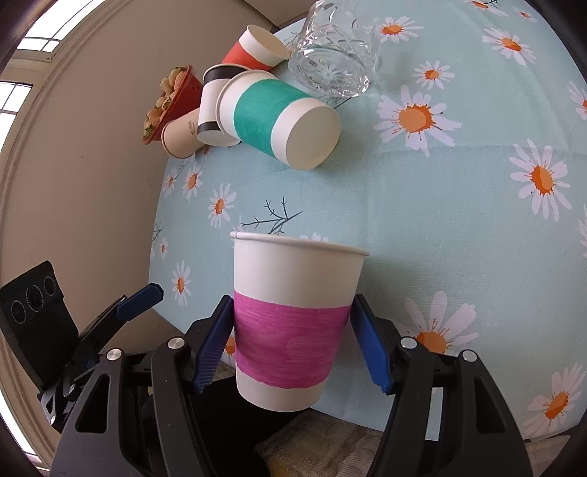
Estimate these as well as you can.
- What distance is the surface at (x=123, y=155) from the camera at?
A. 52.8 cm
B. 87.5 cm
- A
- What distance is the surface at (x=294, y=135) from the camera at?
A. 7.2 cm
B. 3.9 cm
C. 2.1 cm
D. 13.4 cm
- D
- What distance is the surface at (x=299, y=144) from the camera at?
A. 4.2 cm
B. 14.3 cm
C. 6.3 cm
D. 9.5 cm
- B
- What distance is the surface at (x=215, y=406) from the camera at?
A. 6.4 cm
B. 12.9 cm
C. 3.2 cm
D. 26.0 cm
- D
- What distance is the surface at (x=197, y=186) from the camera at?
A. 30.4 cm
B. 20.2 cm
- A
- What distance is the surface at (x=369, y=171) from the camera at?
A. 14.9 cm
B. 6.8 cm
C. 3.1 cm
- A
